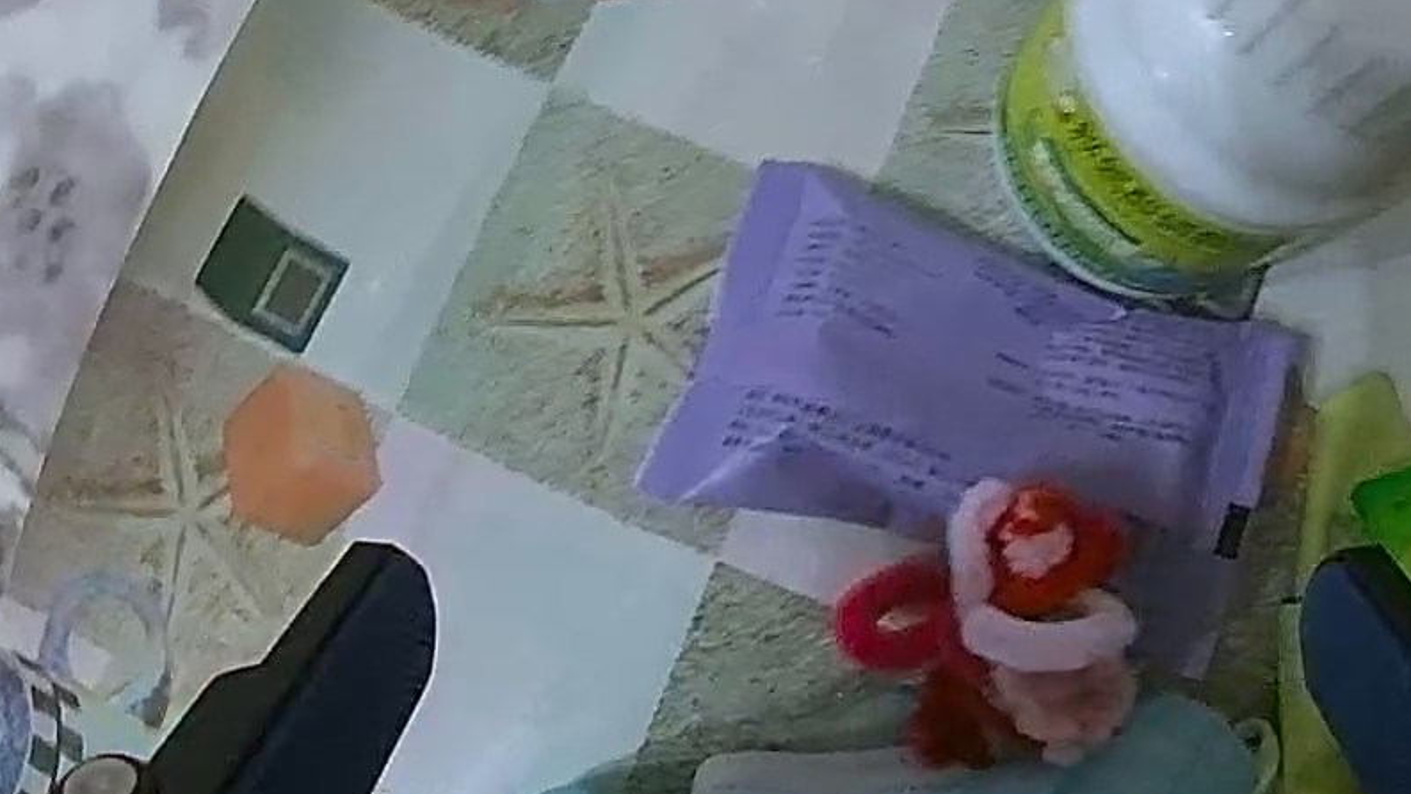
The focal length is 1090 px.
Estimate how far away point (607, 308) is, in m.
0.190
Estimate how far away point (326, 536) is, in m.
0.172
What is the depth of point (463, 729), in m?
0.168
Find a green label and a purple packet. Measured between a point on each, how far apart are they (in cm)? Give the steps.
Green label: pixel (1088, 203), depth: about 16.8 cm
Purple packet: pixel (879, 364), depth: about 17.5 cm
Gap across the image: about 4.1 cm
Depth gap = 17.5 - 16.8 = 0.7 cm
Total distance = sqrt(gap across the image^2 + depth gap^2) = sqrt(4.1^2 + 0.7^2) = 4.2 cm
